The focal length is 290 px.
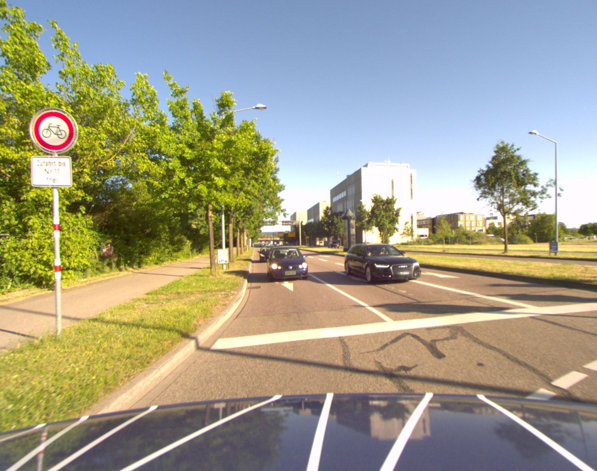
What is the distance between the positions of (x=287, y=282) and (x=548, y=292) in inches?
367

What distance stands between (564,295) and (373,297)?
5.15m

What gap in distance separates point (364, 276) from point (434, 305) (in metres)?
4.25

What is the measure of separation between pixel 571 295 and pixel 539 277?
242cm

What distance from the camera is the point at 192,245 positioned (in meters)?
34.0

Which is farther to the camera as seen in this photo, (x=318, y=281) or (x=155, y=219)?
(x=155, y=219)

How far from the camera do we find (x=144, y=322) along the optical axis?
6.33 metres

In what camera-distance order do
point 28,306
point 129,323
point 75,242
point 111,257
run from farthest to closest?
point 111,257
point 75,242
point 28,306
point 129,323

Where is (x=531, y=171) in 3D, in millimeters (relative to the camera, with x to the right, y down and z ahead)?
(21230, -5793, 24556)

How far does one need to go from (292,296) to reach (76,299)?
21.3 ft

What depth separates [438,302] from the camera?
23.4ft

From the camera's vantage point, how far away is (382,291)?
935 centimetres

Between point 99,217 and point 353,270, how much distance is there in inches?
468

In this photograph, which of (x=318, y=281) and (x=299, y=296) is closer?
(x=299, y=296)

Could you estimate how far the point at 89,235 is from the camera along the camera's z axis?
44.4 feet

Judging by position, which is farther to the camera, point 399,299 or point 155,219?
point 155,219

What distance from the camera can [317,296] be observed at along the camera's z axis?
29.8 feet

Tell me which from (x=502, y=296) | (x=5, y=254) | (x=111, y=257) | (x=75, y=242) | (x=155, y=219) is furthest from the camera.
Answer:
(x=155, y=219)

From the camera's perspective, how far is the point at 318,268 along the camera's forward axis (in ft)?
59.6

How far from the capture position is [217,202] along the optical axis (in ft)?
38.8

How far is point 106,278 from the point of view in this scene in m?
14.1

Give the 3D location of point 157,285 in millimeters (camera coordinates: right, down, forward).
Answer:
(-5612, 2050, 12560)

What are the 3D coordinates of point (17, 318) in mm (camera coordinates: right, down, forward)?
(-6291, 1924, 7375)
